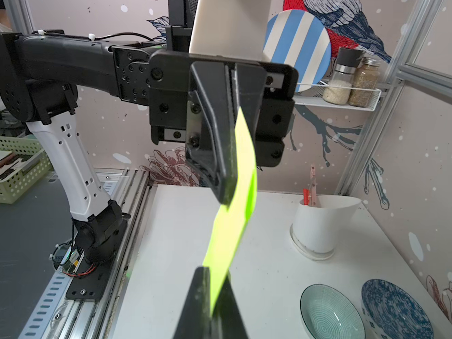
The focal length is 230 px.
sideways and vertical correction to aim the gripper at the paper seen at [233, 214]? 0 inches right, 1 inch up
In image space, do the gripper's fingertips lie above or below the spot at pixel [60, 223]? below
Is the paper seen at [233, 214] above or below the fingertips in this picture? above
